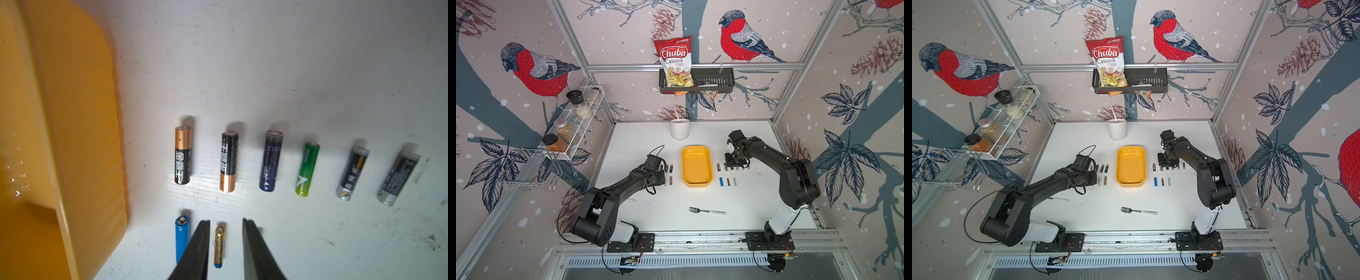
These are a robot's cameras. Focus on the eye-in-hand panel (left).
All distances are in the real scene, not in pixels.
- Euclidean the point at (114, 146)–the point at (132, 231): 9.9 cm
- viewer distance to the thin gold battery at (220, 245): 15.5 cm
- the point at (114, 146) observed depth: 13.9 cm
- the point at (209, 23) camera range: 11.6 cm
